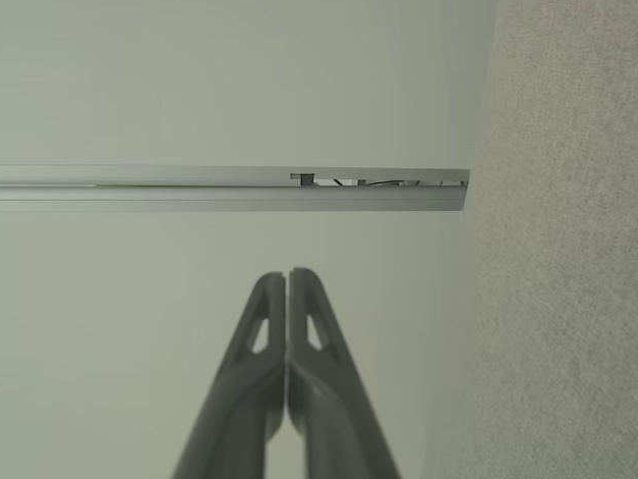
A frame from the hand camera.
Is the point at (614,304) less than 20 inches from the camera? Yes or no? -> yes
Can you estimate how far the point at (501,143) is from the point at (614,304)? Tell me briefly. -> The point at (614,304) and the point at (501,143) sit about 7 inches from each other.
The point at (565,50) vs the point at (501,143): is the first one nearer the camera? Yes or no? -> yes
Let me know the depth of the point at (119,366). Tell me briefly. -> Relative to the camera, the point at (119,366) sits at a depth of 32 inches.
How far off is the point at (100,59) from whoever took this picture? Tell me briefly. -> The camera sees the point at (100,59) at a depth of 25 inches.
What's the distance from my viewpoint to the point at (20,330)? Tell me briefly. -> The point at (20,330) lies at roughly 31 inches from the camera.
